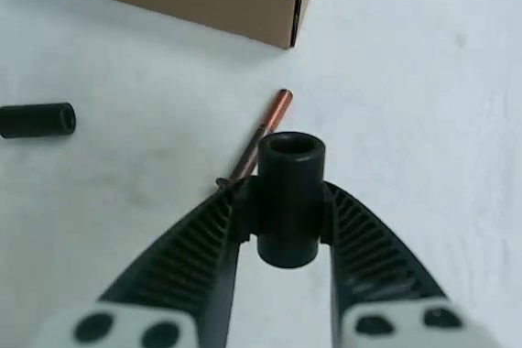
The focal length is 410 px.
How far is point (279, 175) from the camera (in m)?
0.120
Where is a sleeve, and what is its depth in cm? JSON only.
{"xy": [290, 197], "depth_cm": 12.2}
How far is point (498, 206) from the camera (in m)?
0.239
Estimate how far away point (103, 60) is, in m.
0.249
